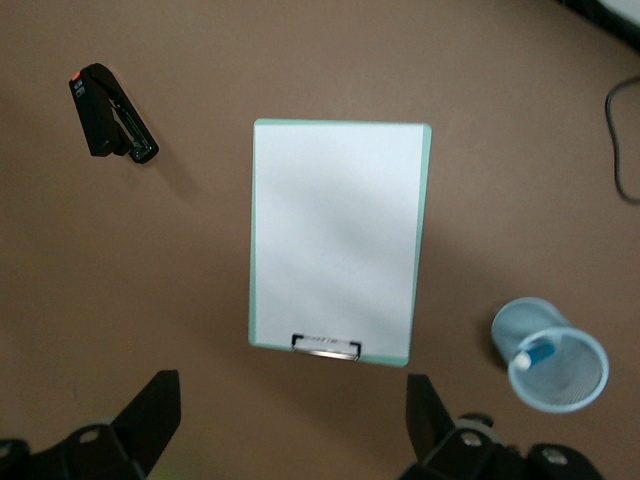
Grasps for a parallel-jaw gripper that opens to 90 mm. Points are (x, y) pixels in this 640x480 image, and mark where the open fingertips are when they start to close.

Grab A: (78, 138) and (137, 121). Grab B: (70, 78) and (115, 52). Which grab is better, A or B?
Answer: A

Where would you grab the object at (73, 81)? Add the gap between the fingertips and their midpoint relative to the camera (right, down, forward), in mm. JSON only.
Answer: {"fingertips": [[73, 108], [117, 81]], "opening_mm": 77, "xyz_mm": [-294, -190, 496]}

